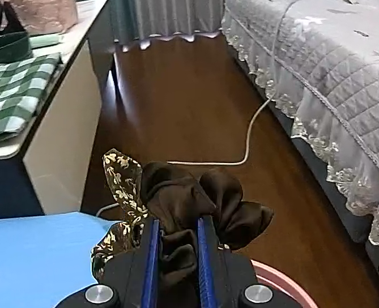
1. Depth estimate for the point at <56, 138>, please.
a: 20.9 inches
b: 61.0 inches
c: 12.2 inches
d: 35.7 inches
a
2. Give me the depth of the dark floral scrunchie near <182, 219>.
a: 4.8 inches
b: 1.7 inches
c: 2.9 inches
a
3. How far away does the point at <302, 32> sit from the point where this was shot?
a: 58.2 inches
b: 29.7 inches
b
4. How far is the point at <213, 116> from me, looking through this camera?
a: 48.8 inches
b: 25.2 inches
a
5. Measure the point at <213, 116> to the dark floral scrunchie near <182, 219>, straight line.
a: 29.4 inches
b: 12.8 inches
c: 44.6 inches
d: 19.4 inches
c
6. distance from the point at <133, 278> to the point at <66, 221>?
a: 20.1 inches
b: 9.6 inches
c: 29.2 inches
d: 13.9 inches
d
